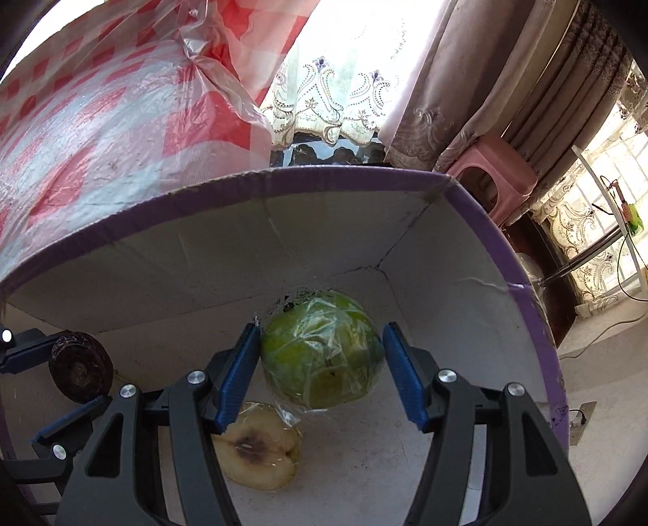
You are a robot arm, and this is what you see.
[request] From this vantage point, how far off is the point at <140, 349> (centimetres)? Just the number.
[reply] 15.2
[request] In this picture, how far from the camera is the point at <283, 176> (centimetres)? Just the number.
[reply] 10.2
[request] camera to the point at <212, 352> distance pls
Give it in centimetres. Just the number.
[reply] 16.6
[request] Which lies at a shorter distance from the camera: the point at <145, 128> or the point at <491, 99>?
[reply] point at <145, 128>
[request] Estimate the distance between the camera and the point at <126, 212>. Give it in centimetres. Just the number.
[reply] 8.0
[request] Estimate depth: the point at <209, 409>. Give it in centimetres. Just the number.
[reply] 6.3
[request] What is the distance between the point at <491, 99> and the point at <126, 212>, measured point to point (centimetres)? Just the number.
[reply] 89.6
